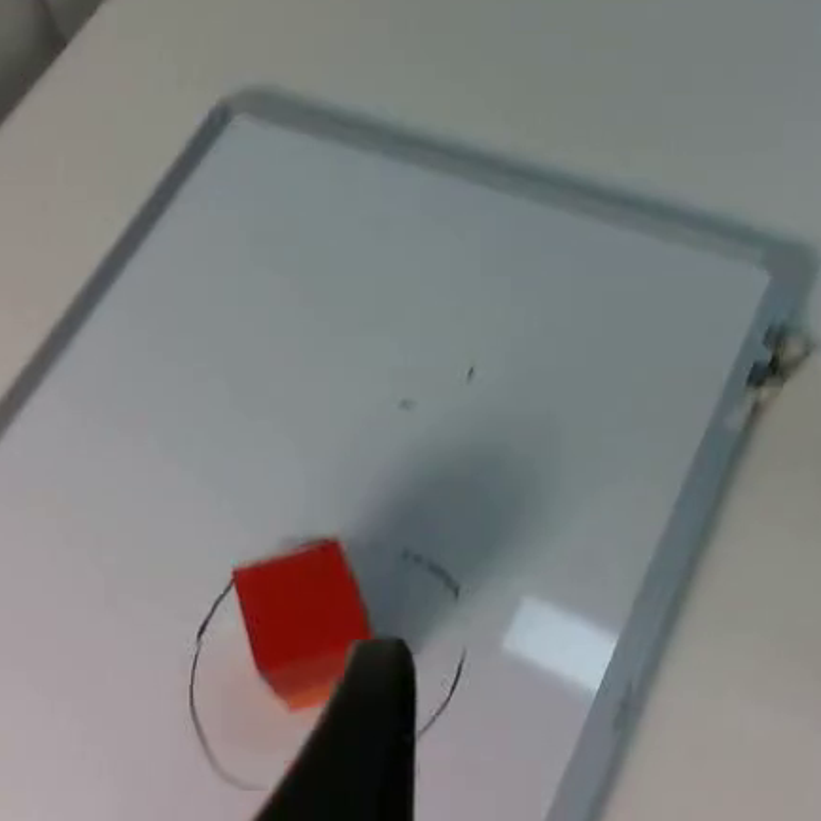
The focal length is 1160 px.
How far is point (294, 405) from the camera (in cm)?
65.7
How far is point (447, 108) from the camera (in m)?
0.770
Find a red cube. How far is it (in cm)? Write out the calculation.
Position in the image: (299, 598)
Edges: (250, 644), (364, 607)
Size in the image = √((364 − 250)² + (644 − 607)²) = 120 px
Real size ≈ 4.9 cm
Distance = focal length × real size ÷ size in the image = 1160 × 4.9 ÷ 120 = 47.4 cm
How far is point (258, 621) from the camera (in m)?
0.488
